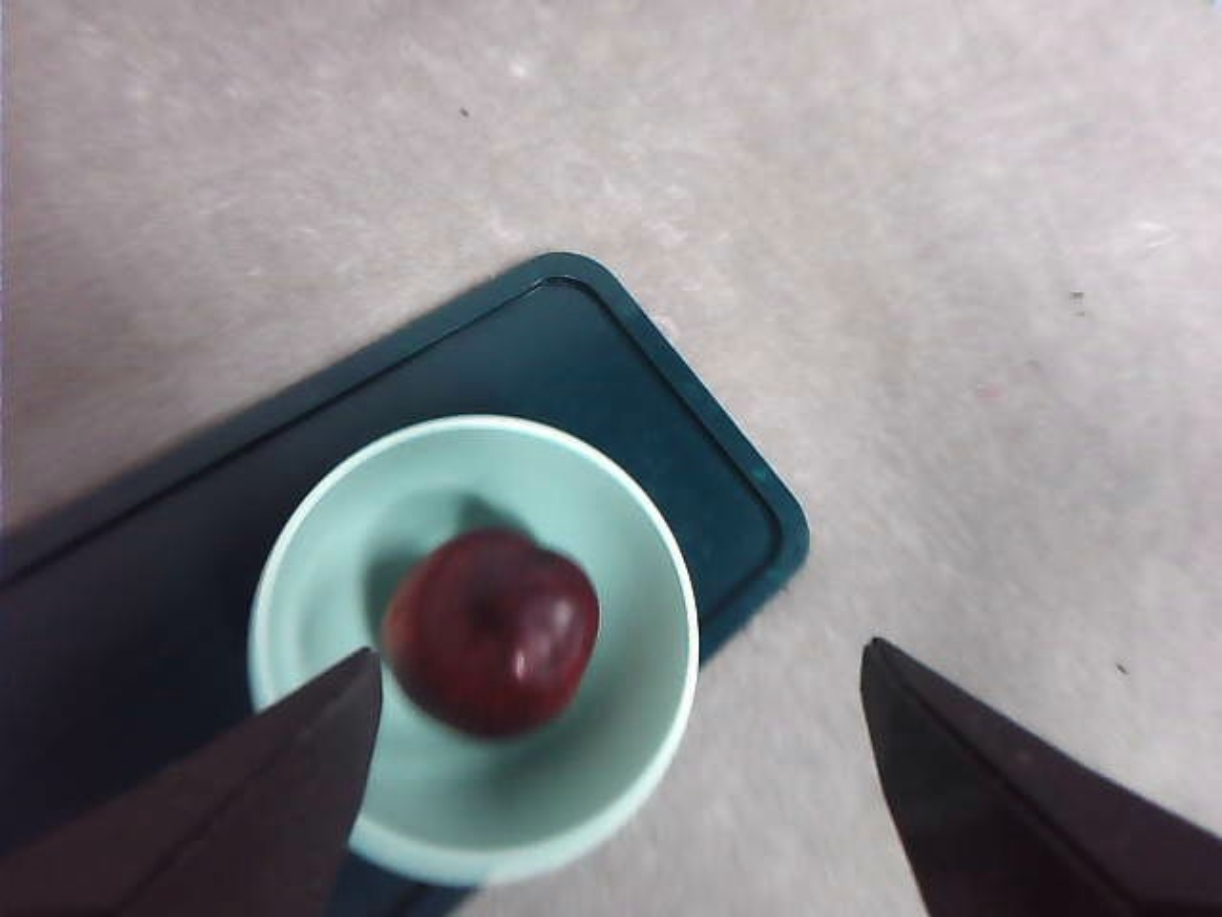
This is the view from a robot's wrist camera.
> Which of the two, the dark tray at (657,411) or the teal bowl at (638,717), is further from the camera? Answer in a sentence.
Of the pair the dark tray at (657,411) and the teal bowl at (638,717), the one farther out is the dark tray.
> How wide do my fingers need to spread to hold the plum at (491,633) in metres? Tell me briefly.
The true width of the plum at (491,633) is 0.060 meters.
